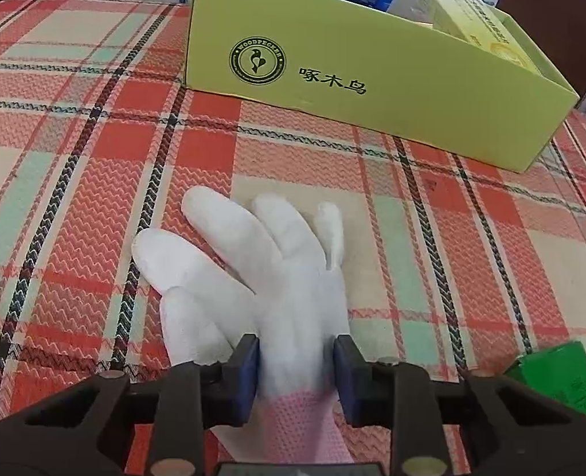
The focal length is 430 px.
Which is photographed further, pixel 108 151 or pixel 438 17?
pixel 438 17

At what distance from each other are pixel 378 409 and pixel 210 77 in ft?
0.77

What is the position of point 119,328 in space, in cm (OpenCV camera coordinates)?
(-7.0, 3.6, 15.9)

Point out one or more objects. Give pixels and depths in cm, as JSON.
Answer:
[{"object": "plaid bed cover", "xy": [16, 174], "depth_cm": 19.3}, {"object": "white glove", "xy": [268, 277], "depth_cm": 17.8}]

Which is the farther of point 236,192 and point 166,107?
point 166,107

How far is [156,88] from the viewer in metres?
0.27

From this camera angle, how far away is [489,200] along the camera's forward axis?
277 mm

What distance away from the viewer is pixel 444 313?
0.20 meters

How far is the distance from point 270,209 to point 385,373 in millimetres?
118

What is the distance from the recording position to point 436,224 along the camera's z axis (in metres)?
0.24

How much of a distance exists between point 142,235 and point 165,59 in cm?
17.3

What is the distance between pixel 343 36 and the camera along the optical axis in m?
0.23

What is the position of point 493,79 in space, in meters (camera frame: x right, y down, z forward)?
(0.133, -0.105, 0.246)

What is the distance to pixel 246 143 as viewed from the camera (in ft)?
0.81

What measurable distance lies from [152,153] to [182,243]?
0.237ft

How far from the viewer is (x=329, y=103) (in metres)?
0.28

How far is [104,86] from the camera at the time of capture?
0.25m

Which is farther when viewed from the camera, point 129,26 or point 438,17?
point 129,26
